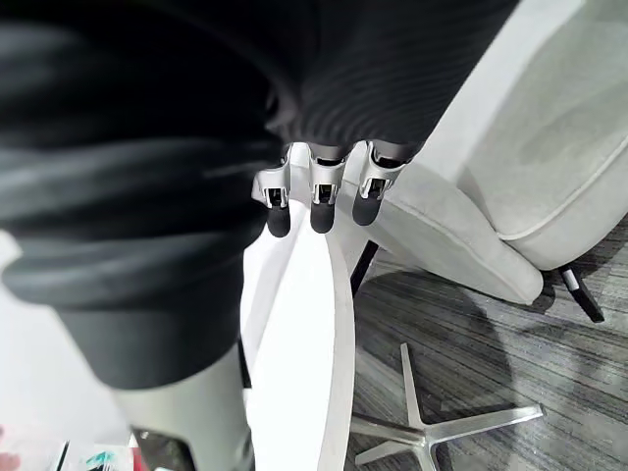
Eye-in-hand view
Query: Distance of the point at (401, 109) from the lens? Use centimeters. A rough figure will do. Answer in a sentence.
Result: That's 7 cm.
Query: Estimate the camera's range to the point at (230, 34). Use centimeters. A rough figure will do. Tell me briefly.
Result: Close to 4 cm.
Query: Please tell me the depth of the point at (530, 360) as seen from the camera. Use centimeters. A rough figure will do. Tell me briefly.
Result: Close to 60 cm.
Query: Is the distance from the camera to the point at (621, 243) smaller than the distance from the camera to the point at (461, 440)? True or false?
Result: True
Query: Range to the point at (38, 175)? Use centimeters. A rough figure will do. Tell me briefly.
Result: Maybe 4 cm.
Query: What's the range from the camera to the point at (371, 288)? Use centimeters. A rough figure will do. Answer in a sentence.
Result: That's 104 cm.
